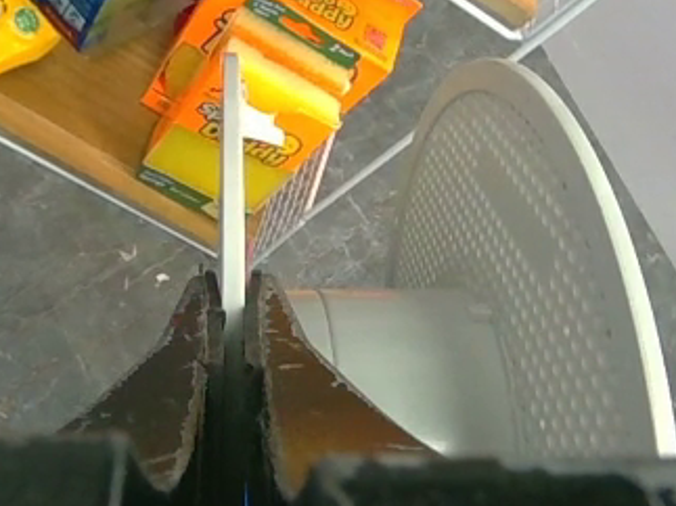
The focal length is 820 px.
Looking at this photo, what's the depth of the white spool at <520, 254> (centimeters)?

17.6 centimeters

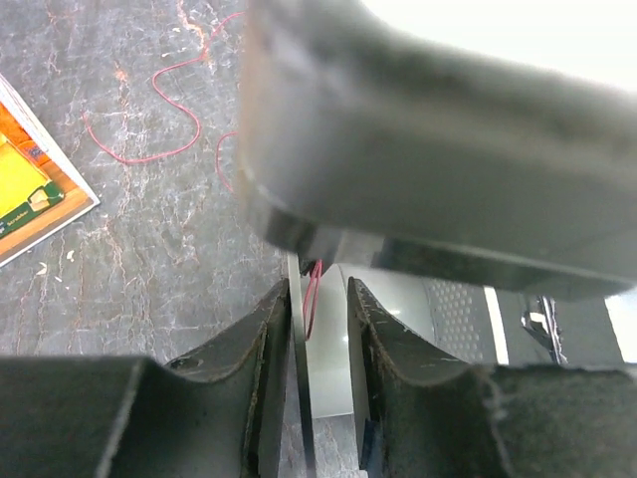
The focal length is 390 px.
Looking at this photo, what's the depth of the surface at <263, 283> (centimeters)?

33.6 centimeters

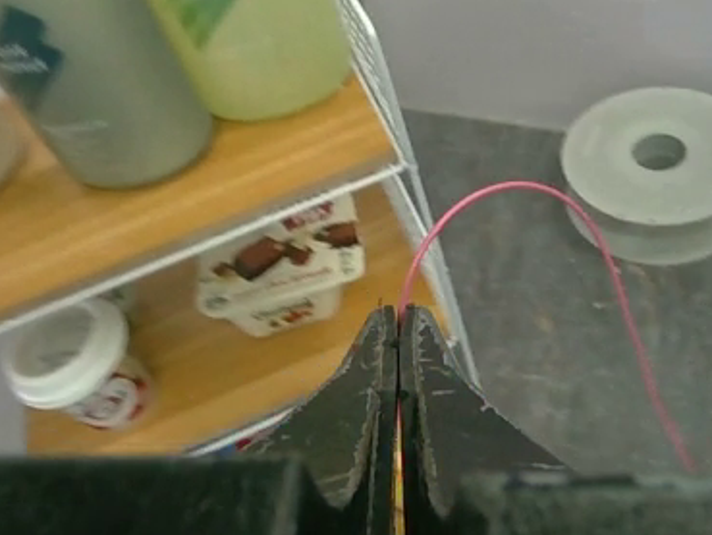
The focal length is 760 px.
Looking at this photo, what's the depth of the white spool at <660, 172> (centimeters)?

74.2 centimeters

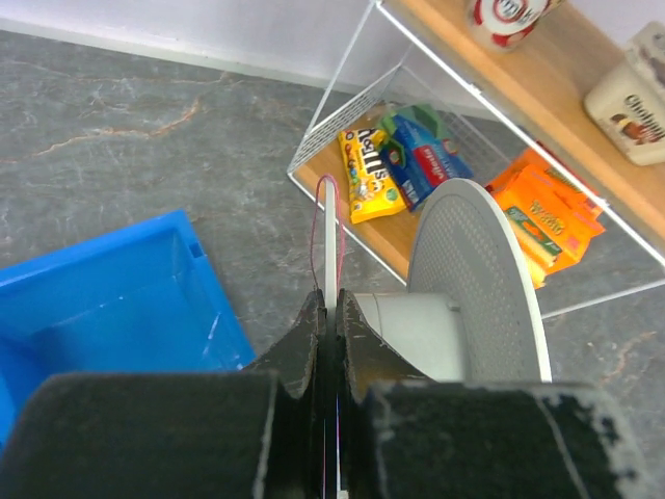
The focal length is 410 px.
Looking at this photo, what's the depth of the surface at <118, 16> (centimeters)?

47.2 centimeters

